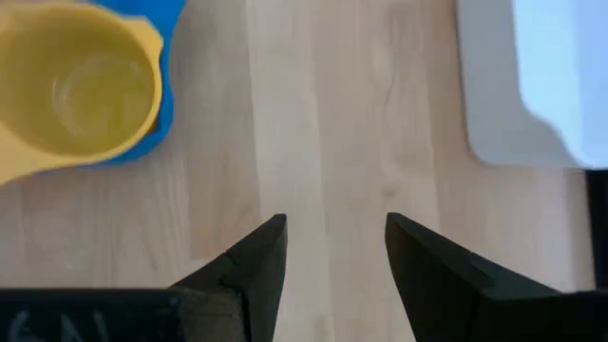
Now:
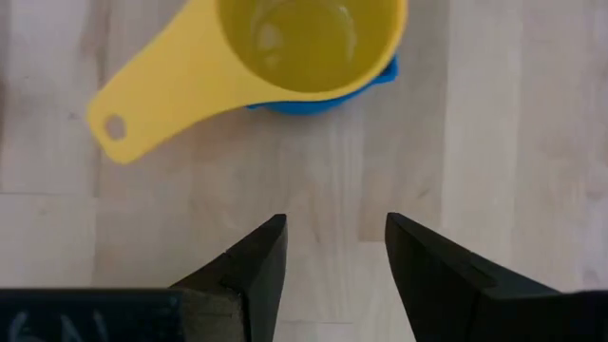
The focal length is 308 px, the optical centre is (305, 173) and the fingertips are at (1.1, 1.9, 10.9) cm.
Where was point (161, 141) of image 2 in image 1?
out of view
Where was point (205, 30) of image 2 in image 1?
out of view
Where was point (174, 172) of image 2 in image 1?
[5, 228]
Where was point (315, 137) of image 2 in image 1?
[143, 176]
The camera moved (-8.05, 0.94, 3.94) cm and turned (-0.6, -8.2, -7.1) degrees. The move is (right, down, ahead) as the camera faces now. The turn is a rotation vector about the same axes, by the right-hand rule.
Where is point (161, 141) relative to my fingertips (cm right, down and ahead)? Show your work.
In image 1: out of view, so can't triangulate
Depth ≈ 11.9 cm
Right of the camera = (x - centre x) * depth / focal length = (161 - 305) * 11.9 / 308 = -5.6 cm
Down from the camera = (y - centre y) * depth / focal length = (141 - 173) * 11.9 / 308 = -1.2 cm
From the fingertips = (right, down, depth) - fingertips = (-5.6, -1.2, 11.9) - (1.1, 1.9, 10.9) = (-6.7, -3.1, 1.0) cm
Between the fingers? no
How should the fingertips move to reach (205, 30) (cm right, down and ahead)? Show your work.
In image 1: out of view, so can't triangulate
Depth ≈ 11.1 cm
Right of the camera = (x - centre x) * depth / focal length = (205 - 305) * 11.1 / 308 = -3.6 cm
Down from the camera = (y - centre y) * depth / focal length = (30 - 173) * 11.1 / 308 = -5.2 cm
From the fingertips = (right, down, depth) - fingertips = (-3.6, -5.2, 11.1) - (1.1, 1.9, 10.9) = (-4.7, -7.1, 0.2) cm
Between the fingers? no
